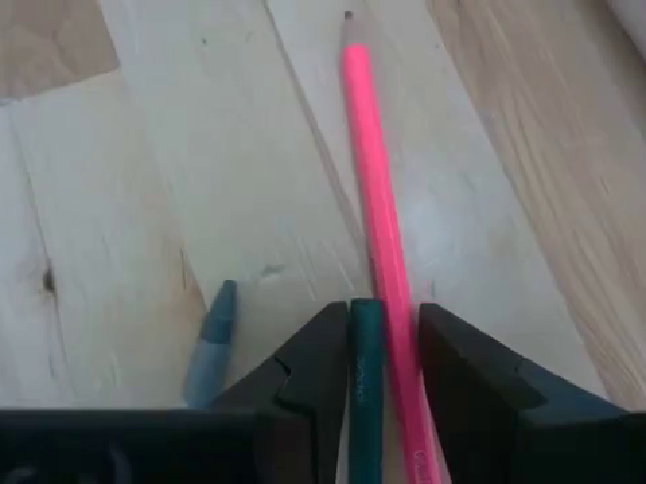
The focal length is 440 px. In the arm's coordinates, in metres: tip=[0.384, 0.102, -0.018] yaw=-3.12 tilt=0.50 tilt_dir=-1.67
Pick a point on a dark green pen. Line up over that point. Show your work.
Dark green pen: at (366, 362)
Where the gripper would land: (382, 320)
Gap right in the image ≈ -0.004 m
Gap up in the image ≈ -0.010 m
Image right, in the arm's axes = (cos(yaw), sin(yaw)) = (cos(-3.12), sin(-3.12)) = (-1.000, -0.022)
Image up, in the arm's axes = (-sin(yaw), cos(yaw)) = (0.022, -1.000)
Move = gap right · image right + gap up · image up = -0.004 · (-1.000, -0.022) + (-0.010) · (0.022, -1.000) = (0.004, 0.010) m
Target = tip + move = (0.384, 0.102) + (0.004, 0.010) = (0.388, 0.112) m
Length of the move = √(0.004² + 0.010²) = 0.011 m
Already lined up (within 0.02 m)? 0.011 < 0.02, so yes
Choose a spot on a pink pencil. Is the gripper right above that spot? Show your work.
Pink pencil: at (377, 214)
Where the gripper would land: (382, 320)
Gap right in the image ≈ -0.001 m
Gap up in the image ≈ 0.027 m
Image right, in the arm's axes = (cos(yaw), sin(yaw)) = (cos(-3.12), sin(-3.12)) = (-1.000, -0.022)
Image up, in the arm's axes = (-sin(yaw), cos(yaw)) = (0.022, -1.000)
Move = gap right · image right + gap up · image up = -0.001 · (-1.000, -0.022) + 0.027 · (0.022, -1.000) = (0.002, -0.027) m
Target = tip + move = (0.384, 0.102) + (0.002, -0.027) = (0.386, 0.075) m
Length of the move = √(0.002² + (-0.027)²) = 0.027 m
Lined up (within 0.02 m)? 0.027 ≥ 0.02, so no
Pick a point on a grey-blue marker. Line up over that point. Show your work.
Grey-blue marker: at (211, 342)
Where the gripper would land: (382, 320)
Gap right in the image ≈ -0.041 m
Gap up in the image ≈ -0.005 m
Image right, in the arm's axes = (cos(yaw), sin(yaw)) = (cos(-3.12), sin(-3.12)) = (-1.000, -0.022)
Image up, in the arm's axes = (-sin(yaw), cos(yaw)) = (0.022, -1.000)
Move = gap right · image right + gap up · image up = -0.041 · (-1.000, -0.022) + (-0.005) · (0.022, -1.000) = (0.041, 0.006) m
Target = tip + move = (0.384, 0.102) + (0.041, 0.006) = (0.425, 0.108) m
Length of the move = √(0.041² + 0.006²) = 0.041 m
Already lined up (within 0.02 m)? 0.041 ≥ 0.02, so no
